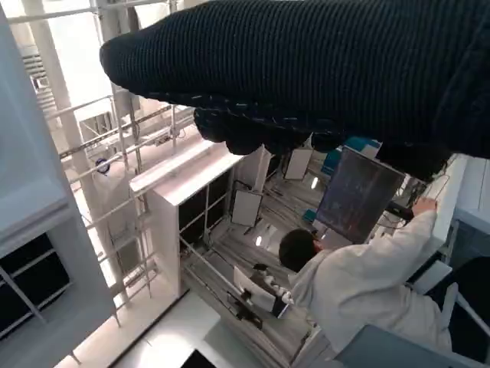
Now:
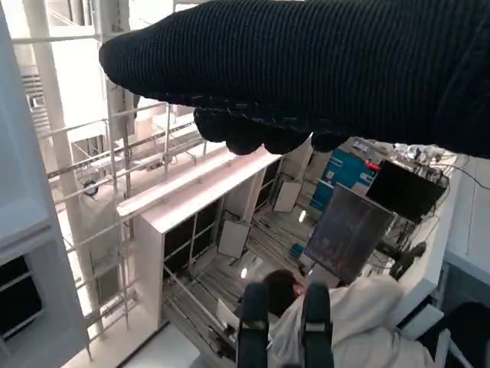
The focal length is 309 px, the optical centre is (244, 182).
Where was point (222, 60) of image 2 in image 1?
on the gripper
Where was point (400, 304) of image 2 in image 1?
[409, 262]
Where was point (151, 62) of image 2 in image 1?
on the gripper
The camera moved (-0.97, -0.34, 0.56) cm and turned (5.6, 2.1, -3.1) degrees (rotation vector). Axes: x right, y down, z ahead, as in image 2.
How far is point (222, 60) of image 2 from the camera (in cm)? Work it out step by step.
Same point in image 1: it moves with the camera, so can't triangulate
Estimated depth ≈ 6.6 cm
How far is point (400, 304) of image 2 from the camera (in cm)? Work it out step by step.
Same point in image 1: (409, 262)
Lens distortion: small
Without the rotation = (409, 262) rotated by (-5.6, -2.1, 3.1) degrees = (394, 302)
Disparity in x = 394 - 400 = -6 px, too small to triangulate
Estimated depth ≈ 66.6 cm
